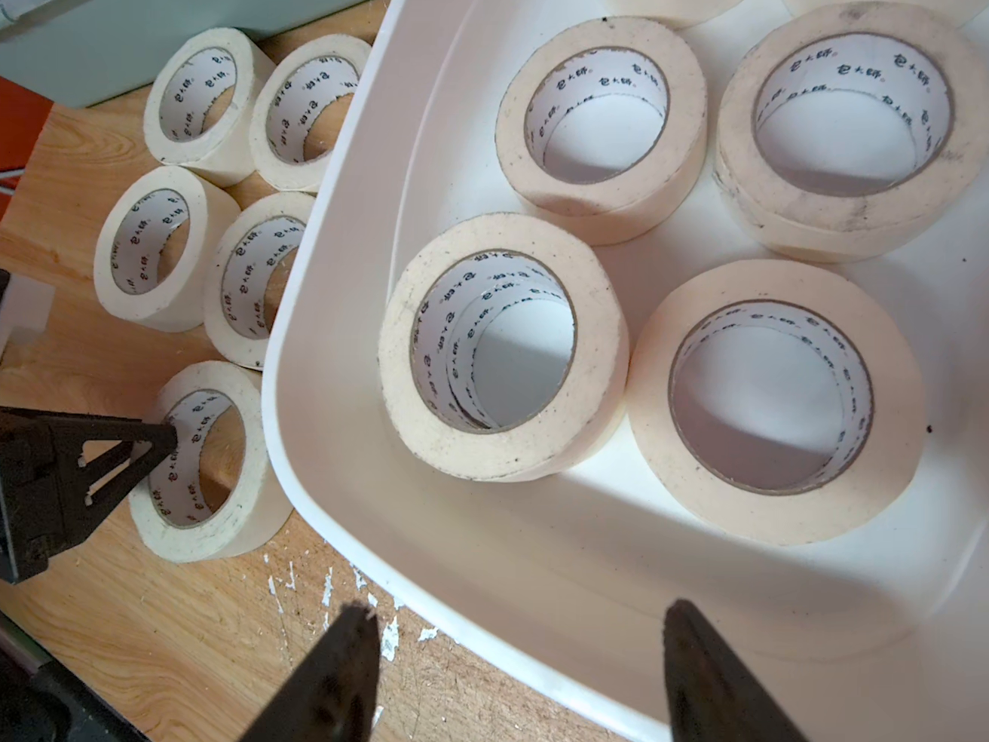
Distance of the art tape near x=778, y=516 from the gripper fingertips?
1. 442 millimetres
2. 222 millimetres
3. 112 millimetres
3

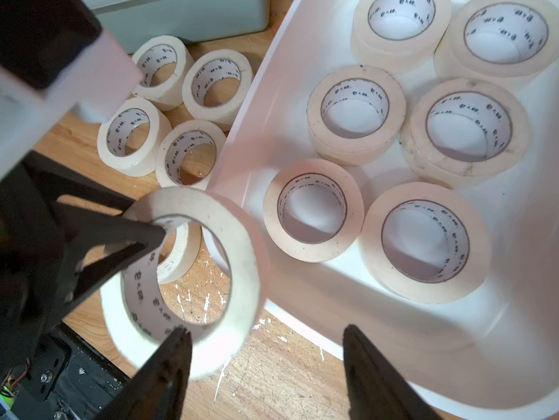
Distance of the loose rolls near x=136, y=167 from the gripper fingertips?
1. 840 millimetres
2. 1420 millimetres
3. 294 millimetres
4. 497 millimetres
3

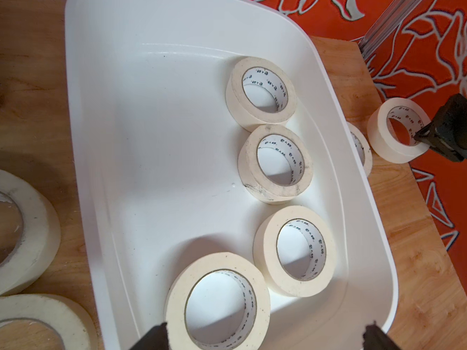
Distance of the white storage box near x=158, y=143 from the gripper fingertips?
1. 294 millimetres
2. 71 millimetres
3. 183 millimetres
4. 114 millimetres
1

